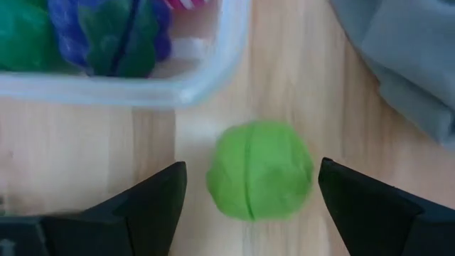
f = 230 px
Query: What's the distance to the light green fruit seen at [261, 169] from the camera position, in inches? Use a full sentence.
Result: The camera is separated from the light green fruit seen at [261, 169] by 3.9 inches.
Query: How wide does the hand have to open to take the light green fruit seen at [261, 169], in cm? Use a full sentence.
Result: From the image, the width of the light green fruit seen at [261, 169] is estimated at 4.8 centimeters.
